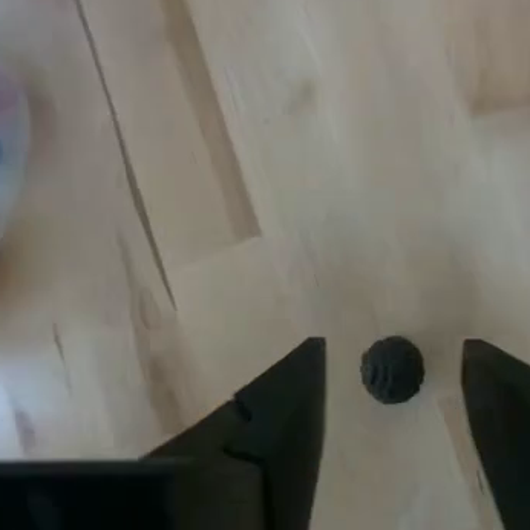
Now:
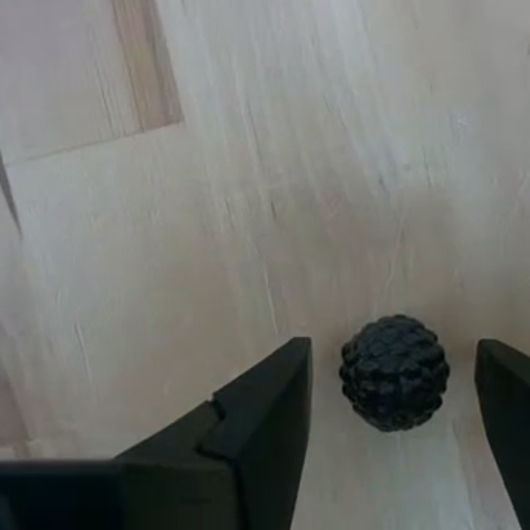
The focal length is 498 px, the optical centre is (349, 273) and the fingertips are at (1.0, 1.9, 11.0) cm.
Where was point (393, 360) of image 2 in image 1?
[390, 360]
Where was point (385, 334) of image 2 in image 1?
[385, 346]
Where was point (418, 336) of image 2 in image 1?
[405, 346]
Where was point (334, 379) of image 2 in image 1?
[356, 373]
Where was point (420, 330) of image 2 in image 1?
[406, 342]
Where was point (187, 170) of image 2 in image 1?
[265, 261]
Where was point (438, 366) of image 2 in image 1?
[417, 362]
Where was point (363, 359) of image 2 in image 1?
[372, 361]
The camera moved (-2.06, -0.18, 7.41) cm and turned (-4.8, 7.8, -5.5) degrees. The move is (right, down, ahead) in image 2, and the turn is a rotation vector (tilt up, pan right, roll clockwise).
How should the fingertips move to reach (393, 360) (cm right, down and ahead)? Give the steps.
In image 1: (390, 360)
Lens distortion: small
Corrected for the turn = (390, 360) rotated by (4.8, -7.8, 5.5) degrees = (316, 318)
Shift in x = 316 − 393 = -77 px
Pixels from centre = 316 − 349 = -33 px
Depth = (focal length × move right − pixels from centre × move ahead) / shift = (498 × (-2.06) − (-33) × 7.41) / (-77) = (-1025.88 − (-244.53)) / (-77) = -781.35 / (-77) = 10.1 cm
Right of the camera = (x − centre x) × depth / focal length = (393 − 349) × 10.1 / 498 = 0.9 cm
Down from the camera = (y − centre y) × depth / focal length = (360 − 273) × 10.1 / 498 = 1.8 cm
From the fingertips = (right, down, depth) − fingertips = (0.9, 1.8, 10.1) − (1.0, 1.9, 11.0) = (-0.1, -0.1, -0.9) cm
Between the fingers? yes
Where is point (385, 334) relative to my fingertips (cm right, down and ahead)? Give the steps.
In image 1: (385, 346)
Lens distortion: small
Corrected for the turn = (385, 346) rotated by (4.8, -7.8, 5.5) degrees = (312, 304)
Shift in x = 312 − 385 = -73 px
Pixels from centre = 312 − 349 = -37 px
Depth = (focal length × move right − pixels from centre × move ahead) / shift = (498 × (-2.06) − (-37) × 7.41) / (-73) = (-1025.88 − (-274.17)) / (-73) = -751.71 / (-73) = 10.3 cm
Right of the camera = (x − centre x) × depth / focal length = (385 − 349) × 10.3 / 498 = 0.7 cm
Down from the camera = (y − centre y) × depth / focal length = (334 − 273) × 10.3 / 498 = 1.3 cm
From the fingertips = (right, down, depth) − fingertips = (0.7, 1.3, 10.3) − (1.0, 1.9, 11.0) = (-0.3, -0.6, -0.7) cm
Between the fingers? yes
